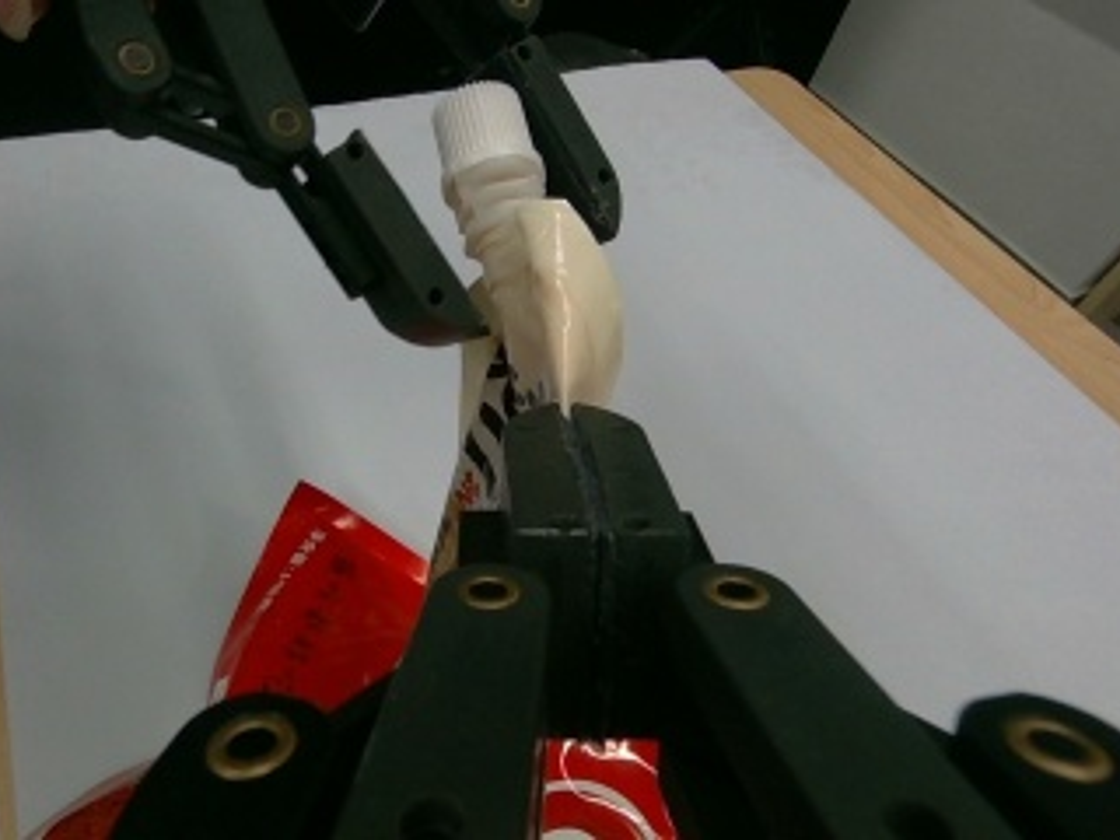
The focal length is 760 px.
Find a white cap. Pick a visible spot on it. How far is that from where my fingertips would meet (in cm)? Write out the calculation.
Where the fingertips would meet: at (559, 464), depth: about 11.2 cm
White cap: at (481, 131), depth: about 11.8 cm
Forward = object depth - fingertip depth = 11.8 - 11.2 = 0.6 cm
Right of the fingertips: about -1.2 cm
Down from the fingertips: about -5.1 cm
Straight-line distance = sqrt(forward^2 + right^2 + down^2) = sqrt(0.6^2 + (-1.2)^2 + (-5.1)^2) = 5.3 cm
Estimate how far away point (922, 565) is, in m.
0.316
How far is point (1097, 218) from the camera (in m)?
1.264
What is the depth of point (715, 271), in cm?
42.1
